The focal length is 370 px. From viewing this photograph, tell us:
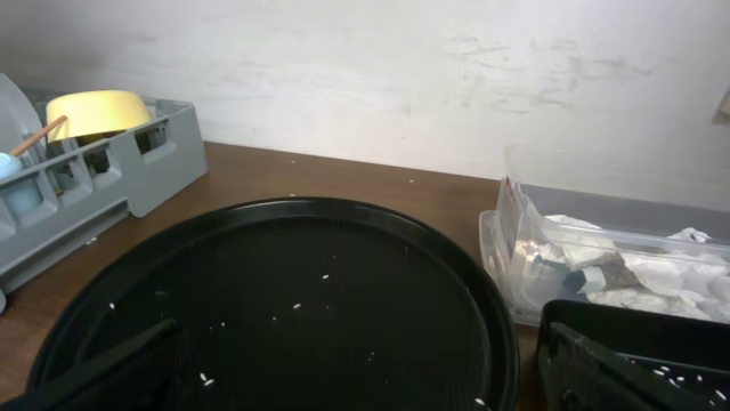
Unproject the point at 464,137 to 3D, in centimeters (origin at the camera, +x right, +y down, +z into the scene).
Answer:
(16.4, -10.6, 58.8)

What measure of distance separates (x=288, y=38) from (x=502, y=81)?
1.089 feet

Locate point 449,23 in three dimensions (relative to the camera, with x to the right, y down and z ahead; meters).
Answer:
(0.123, -0.253, 0.515)

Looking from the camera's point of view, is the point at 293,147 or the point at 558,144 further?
the point at 293,147

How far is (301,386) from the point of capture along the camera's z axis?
261 millimetres

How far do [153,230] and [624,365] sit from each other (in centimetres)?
46.5

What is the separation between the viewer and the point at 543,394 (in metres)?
0.268

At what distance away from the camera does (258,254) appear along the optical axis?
0.392 metres

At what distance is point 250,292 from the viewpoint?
340 mm

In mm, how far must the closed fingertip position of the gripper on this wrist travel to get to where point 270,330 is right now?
233

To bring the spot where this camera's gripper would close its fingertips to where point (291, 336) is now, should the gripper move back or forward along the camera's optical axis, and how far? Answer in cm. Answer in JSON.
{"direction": "forward", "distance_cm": 20.5}

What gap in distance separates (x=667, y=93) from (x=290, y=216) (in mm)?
539

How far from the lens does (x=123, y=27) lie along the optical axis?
2.062 ft

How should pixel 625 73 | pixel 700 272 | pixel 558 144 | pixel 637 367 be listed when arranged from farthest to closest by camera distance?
pixel 558 144
pixel 625 73
pixel 700 272
pixel 637 367

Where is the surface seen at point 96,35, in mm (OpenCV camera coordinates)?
(-468, -297, 647)

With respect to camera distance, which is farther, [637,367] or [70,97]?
[70,97]

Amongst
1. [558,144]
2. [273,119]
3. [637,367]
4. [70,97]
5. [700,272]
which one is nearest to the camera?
[637,367]

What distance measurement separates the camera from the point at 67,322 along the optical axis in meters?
0.282

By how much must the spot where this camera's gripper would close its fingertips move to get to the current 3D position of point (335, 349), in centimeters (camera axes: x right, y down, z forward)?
(-2.0, 7.9, 19.5)

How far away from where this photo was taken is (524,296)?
1.058 feet

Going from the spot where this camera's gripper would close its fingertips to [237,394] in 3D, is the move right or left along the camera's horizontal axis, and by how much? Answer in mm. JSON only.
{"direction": "left", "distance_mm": 85}

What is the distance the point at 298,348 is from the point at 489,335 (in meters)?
0.157

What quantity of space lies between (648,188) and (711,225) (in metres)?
0.133

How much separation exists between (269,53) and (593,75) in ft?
1.581

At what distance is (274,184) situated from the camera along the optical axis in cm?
54.6

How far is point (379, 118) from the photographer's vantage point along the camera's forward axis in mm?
603

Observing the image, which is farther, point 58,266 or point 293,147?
point 293,147
